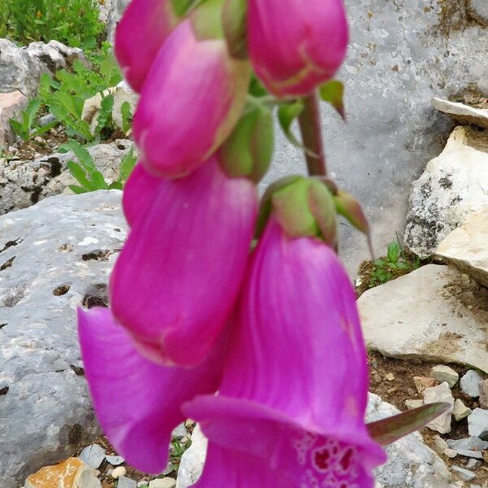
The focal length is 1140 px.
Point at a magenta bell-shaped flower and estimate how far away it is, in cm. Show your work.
Position in the image: (290, 378)
Endpoints: (283, 485), (305, 237)
Apparent span = sqrt((305 - 283)^2 + (485 - 237)^2) = 249 px
Real span ≈ 4.5 cm
Distance from the camera = focal length * real span / apparent span = 1140 * 4.5 / 249 = 20.6 cm
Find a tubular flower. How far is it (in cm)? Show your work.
Position in the image: (183, 261)
Endpoints: (157, 360), (212, 157)
Apparent span = sqrt((212 - 157)^2 + (360 - 157)^2) = 210 px
Real span ≈ 3.7 cm
Distance from the camera = focal length * real span / apparent span = 1140 * 3.7 / 210 = 20.1 cm
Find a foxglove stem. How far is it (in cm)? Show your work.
Position in the image: (312, 136)
Endpoints: (308, 96), (316, 175)
Apparent span = sqrt((316 - 308)^2 + (175 - 96)^2) = 79 px
Real span ≈ 1.5 cm
Distance from the camera = focal length * real span / apparent span = 1140 * 1.5 / 79 = 21.6 cm
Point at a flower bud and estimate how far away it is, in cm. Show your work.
Position in the image: (189, 102)
Endpoints: (161, 176), (211, 39)
Apparent span = sqrt((211 - 161)^2 + (176 - 39)^2) = 146 px
Real span ≈ 2.4 cm
Distance from the camera = focal length * real span / apparent span = 1140 * 2.4 / 146 = 18.7 cm
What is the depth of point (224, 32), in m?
0.193
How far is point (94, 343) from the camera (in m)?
0.232
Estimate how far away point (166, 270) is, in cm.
20.0
